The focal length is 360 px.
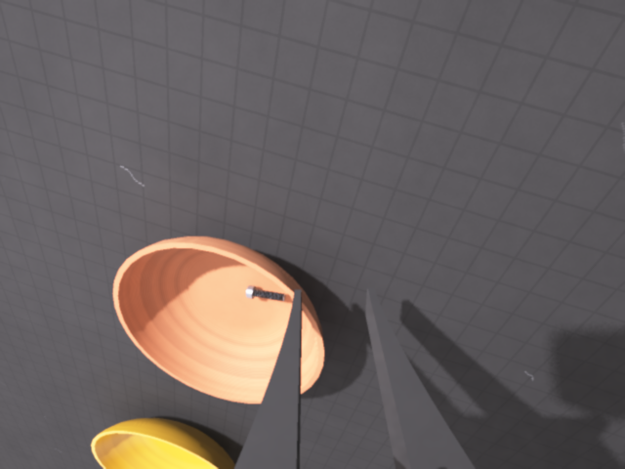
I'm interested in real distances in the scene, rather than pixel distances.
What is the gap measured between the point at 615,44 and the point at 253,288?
0.192 meters

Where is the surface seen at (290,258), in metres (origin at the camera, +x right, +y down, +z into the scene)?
(-0.013, 0.014, 0.206)

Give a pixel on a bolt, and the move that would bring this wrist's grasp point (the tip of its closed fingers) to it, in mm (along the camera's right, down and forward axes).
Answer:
[264,293], offset (-39, 3, 39)

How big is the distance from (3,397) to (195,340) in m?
0.340

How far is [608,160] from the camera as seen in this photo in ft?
0.467

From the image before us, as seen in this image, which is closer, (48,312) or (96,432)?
(48,312)

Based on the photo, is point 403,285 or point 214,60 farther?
point 403,285

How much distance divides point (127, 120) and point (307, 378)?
172 millimetres

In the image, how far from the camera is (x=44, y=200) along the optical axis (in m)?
0.225

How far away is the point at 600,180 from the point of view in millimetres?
147

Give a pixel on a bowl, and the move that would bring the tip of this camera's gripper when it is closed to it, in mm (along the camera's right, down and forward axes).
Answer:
[213, 316], offset (-78, 24, 71)

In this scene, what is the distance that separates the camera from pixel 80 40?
16.4 cm

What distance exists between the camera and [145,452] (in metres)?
0.380

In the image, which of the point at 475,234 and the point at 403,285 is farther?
the point at 403,285

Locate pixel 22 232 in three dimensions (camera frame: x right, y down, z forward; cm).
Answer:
(-20.0, -0.2, 24.6)

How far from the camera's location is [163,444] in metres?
0.372

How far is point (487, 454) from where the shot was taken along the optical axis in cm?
26.4

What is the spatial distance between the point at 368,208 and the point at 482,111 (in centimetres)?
6.4

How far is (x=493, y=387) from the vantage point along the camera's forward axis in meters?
0.225
